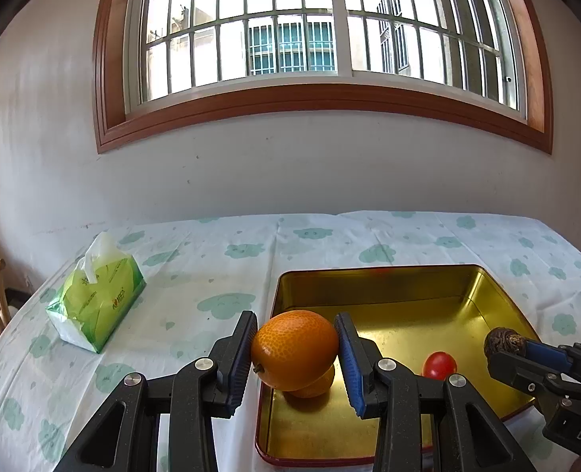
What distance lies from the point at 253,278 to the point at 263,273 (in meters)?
0.02

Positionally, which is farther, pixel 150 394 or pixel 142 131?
pixel 142 131

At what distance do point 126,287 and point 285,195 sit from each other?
0.45m

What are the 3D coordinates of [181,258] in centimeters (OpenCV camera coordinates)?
(-17.8, 3.5, 37.2)

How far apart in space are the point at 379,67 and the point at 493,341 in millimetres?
835

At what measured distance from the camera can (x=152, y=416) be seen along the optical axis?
0.189 ft

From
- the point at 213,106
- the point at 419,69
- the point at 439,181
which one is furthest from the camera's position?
the point at 419,69

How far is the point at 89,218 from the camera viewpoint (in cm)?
68.7

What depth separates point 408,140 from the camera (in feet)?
1.74

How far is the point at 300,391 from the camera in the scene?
0.495ft

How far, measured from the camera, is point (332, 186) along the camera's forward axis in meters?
0.60

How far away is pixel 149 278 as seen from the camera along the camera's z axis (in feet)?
1.06

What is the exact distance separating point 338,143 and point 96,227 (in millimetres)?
870

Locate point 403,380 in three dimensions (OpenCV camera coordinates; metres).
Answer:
(0.038, 0.047, 0.065)

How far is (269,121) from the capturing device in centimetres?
54.4

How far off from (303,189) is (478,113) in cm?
55.1

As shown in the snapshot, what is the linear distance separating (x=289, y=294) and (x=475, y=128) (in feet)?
2.18

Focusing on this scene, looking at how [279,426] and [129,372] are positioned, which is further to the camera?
[129,372]

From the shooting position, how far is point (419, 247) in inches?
14.32

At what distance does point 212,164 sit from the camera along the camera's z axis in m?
0.60

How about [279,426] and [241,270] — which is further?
[241,270]

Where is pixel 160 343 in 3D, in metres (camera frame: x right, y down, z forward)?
(-0.138, 0.111, 0.213)

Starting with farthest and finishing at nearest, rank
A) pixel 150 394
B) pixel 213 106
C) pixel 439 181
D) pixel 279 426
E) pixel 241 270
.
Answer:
1. pixel 439 181
2. pixel 213 106
3. pixel 241 270
4. pixel 279 426
5. pixel 150 394
